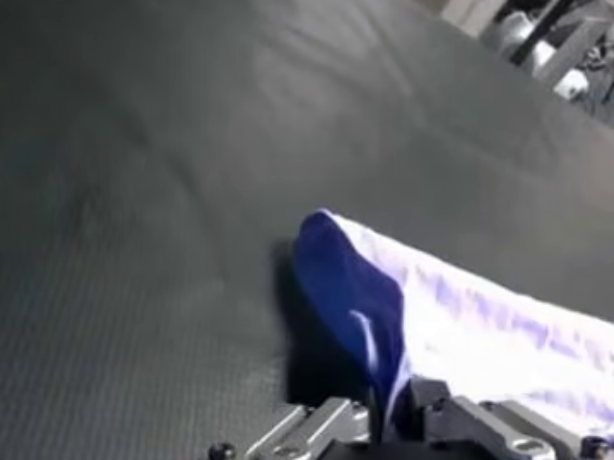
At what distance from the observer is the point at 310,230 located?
251mm

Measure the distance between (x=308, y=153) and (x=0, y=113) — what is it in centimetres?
14.3

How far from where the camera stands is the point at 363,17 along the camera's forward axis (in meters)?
0.453

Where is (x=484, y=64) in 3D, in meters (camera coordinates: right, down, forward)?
(0.171, -0.158, 0.528)

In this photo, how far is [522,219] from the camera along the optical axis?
0.384 metres

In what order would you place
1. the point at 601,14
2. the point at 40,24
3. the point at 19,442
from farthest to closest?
the point at 601,14 > the point at 40,24 > the point at 19,442

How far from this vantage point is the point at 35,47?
26.0 cm

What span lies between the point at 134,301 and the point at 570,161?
43.0 centimetres

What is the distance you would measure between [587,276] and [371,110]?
19.3 centimetres

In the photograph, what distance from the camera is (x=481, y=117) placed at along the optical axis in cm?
45.5

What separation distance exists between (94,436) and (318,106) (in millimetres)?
230

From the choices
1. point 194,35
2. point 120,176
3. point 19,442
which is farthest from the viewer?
point 194,35

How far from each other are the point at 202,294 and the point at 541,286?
0.226 metres

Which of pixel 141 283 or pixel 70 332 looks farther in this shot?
pixel 141 283

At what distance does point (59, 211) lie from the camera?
21.4 cm

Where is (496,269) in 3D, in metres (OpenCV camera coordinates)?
(0.116, 0.024, 0.331)

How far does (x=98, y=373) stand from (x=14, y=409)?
25 mm

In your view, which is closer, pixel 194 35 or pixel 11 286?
pixel 11 286

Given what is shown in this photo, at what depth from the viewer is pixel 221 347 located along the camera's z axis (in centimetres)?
20.8

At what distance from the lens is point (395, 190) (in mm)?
329

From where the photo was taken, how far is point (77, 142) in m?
0.238

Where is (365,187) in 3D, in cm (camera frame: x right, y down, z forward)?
(3.3, -2.4, 31.6)

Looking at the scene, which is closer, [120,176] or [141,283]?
[141,283]
